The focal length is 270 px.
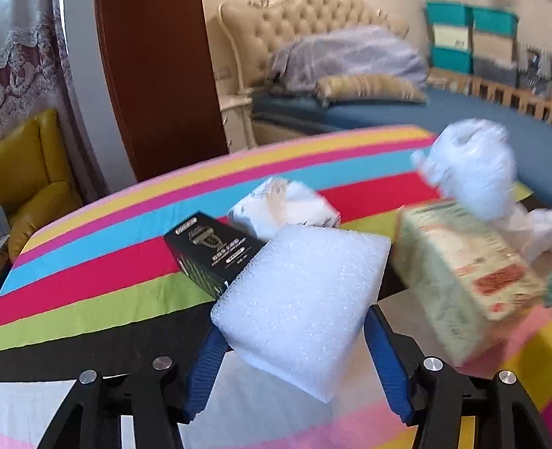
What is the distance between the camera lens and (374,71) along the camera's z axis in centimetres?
151.1

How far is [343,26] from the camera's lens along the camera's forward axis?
70.49 inches

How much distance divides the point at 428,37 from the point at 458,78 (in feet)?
2.237

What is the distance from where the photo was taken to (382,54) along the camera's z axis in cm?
150.5

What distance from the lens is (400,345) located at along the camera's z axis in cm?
7.8

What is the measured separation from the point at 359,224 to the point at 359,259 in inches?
5.18

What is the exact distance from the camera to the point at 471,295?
9.9 centimetres

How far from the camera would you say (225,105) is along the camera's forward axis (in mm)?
1478

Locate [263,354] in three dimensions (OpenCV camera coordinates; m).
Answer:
(-0.005, 0.048, 0.090)

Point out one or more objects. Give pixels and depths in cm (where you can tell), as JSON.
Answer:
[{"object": "white foam block", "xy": [302, 301], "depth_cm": 9.9}, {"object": "black box", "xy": [213, 254], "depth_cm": 16.9}, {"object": "yellow armchair", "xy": [13, 184]}, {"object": "striped table", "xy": [78, 318], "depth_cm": 18.9}]

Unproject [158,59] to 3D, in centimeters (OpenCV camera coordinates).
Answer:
(-29.7, -41.0, 52.4)

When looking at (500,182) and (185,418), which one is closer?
(185,418)

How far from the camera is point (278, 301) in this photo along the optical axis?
0.101 m

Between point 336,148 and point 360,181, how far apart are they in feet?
0.366

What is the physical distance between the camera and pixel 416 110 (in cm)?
106.5

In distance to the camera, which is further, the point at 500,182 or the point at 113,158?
the point at 113,158

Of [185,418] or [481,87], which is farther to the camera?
[481,87]

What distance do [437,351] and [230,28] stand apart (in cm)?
199.0
